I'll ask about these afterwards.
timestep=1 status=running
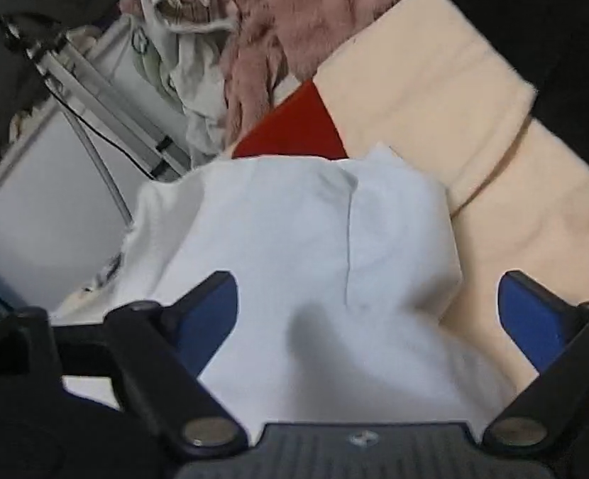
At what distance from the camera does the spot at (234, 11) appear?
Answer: about 0.94 m
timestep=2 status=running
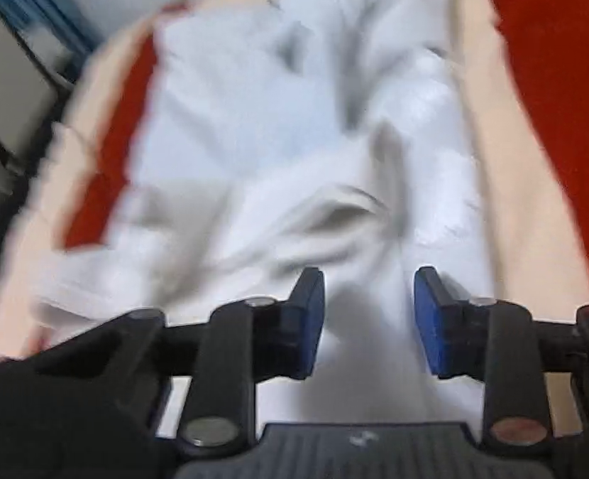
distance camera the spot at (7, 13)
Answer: about 1.61 m
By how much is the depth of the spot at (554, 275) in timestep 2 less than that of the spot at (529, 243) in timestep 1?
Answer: 0.03 m
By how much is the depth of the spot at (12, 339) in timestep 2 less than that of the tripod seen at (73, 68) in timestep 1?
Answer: 0.81 m
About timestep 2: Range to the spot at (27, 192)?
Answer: about 0.54 m
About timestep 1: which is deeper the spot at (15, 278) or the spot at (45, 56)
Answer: the spot at (15, 278)
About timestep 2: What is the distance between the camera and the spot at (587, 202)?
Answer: about 0.17 m
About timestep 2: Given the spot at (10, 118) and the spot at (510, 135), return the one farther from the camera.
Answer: the spot at (10, 118)
